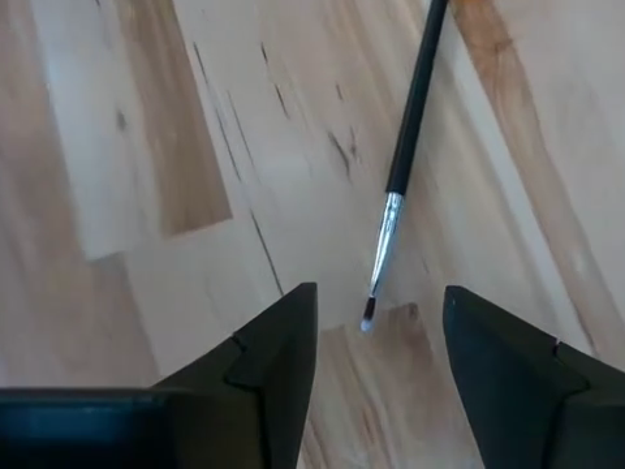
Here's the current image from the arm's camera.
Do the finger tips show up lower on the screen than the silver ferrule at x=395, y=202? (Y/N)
Y
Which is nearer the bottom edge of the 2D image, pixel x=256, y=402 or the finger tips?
pixel x=256, y=402
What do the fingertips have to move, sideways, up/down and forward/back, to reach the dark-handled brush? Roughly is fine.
14 mm right / 56 mm up / 45 mm forward
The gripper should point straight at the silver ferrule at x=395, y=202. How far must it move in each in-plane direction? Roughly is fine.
5 mm right / 22 mm up
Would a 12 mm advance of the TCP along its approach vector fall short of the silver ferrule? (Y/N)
Y
